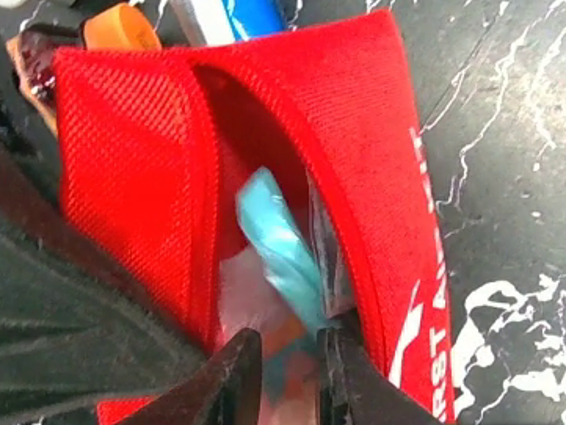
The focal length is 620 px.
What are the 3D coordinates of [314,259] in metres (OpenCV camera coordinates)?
(0.008, 0.012, 0.151)

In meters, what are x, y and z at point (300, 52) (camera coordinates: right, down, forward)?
(0.004, -0.036, 0.146)

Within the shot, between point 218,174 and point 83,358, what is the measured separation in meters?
0.05

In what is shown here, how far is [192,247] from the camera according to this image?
0.13 metres

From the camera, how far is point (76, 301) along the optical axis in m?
0.13

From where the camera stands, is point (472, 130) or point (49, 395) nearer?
point (49, 395)

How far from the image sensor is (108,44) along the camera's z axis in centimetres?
23.7

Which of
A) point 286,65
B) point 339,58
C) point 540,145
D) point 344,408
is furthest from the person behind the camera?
point 540,145

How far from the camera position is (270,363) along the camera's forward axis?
0.16 meters

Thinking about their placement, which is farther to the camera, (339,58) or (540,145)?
(540,145)

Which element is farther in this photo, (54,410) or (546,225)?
(546,225)

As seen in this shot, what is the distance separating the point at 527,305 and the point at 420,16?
4.62 inches

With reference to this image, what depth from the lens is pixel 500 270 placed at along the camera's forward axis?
0.23 m

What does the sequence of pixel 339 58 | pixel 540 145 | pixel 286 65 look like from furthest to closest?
pixel 540 145 → pixel 339 58 → pixel 286 65

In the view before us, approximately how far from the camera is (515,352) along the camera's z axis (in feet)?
0.77

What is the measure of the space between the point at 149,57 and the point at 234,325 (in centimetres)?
6.9

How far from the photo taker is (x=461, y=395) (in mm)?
243

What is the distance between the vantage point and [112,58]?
0.12 meters

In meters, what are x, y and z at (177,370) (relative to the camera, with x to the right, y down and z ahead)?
(-0.025, 0.039, 0.149)

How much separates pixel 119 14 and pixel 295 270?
13.9cm

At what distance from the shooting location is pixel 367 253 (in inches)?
5.49

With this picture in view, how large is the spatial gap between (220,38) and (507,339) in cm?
15.8

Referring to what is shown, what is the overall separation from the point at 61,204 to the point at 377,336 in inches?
2.87
